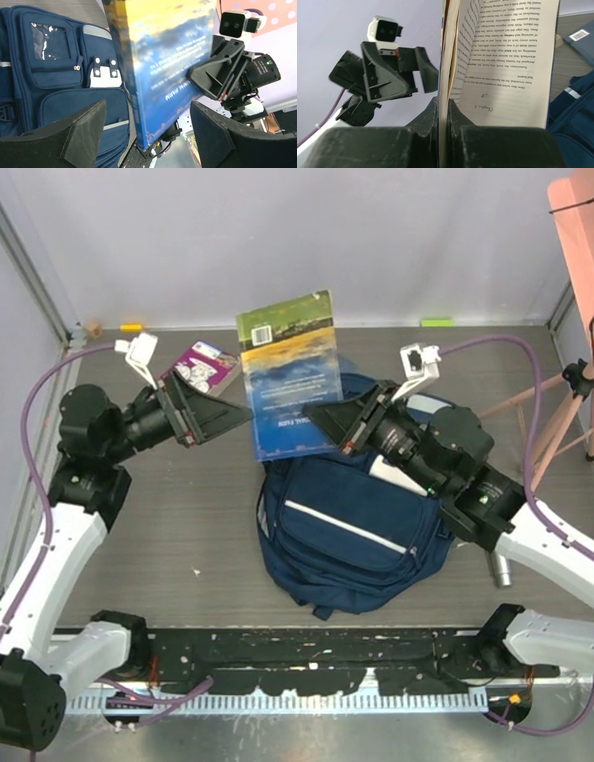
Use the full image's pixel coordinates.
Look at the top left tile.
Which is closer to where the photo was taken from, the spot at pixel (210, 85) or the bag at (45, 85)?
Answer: Of the two, the spot at pixel (210, 85) and the bag at (45, 85), the one nearest the camera is the spot at pixel (210, 85).
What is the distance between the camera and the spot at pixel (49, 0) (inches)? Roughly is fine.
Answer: Along the camera's viewing axis, the spot at pixel (49, 0) is 22 inches out.
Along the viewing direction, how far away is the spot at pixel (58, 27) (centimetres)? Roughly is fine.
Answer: The range from the camera to the spot at pixel (58, 27) is 39 centimetres.
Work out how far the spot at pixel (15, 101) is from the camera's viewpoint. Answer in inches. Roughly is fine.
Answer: The spot at pixel (15, 101) lies at roughly 12 inches from the camera.
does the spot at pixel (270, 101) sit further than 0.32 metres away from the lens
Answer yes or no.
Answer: Yes.
